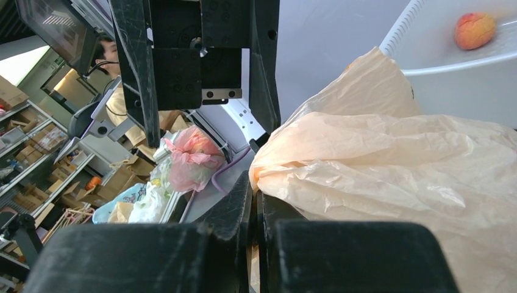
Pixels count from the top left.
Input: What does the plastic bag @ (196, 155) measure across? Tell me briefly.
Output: Around 17.3 cm across.
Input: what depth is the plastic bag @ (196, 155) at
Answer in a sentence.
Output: The plastic bag @ (196, 155) sits about 81.1 cm away.
